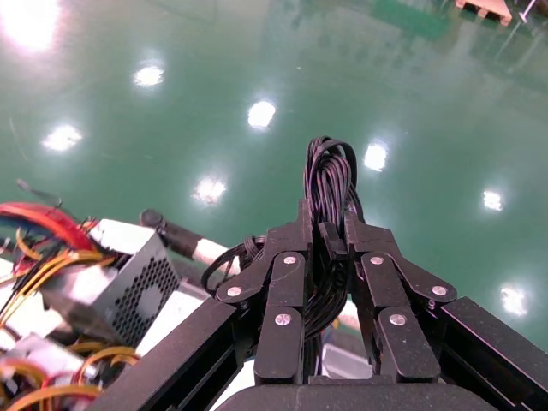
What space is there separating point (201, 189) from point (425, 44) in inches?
120.29

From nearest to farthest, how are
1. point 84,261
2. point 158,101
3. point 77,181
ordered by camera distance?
point 84,261, point 77,181, point 158,101

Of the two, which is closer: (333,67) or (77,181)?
(77,181)

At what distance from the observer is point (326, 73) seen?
279.9 centimetres

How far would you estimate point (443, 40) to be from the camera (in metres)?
3.805

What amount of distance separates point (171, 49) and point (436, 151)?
74.15 inches

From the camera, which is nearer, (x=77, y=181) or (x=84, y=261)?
(x=84, y=261)

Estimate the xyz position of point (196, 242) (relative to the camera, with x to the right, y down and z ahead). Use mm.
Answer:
(-91, 44, 452)

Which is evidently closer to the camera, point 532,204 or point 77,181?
point 77,181

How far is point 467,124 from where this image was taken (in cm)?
270.8

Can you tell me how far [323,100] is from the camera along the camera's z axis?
8.281ft

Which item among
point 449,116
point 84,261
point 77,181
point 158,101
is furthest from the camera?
point 449,116

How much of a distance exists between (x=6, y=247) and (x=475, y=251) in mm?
1976

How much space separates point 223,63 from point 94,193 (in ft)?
4.512

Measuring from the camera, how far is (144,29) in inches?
104.41

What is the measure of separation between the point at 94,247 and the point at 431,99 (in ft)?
9.935

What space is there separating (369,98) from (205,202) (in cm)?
158.5

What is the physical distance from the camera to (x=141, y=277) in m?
0.342

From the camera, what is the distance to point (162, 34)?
264.8 cm

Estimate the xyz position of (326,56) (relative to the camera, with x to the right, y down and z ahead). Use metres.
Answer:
(0.427, -1.196, 2.991)

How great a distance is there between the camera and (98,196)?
1.628 m

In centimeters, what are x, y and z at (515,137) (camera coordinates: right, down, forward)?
(185.5, -52.4, 272.4)

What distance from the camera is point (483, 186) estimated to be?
2226 mm
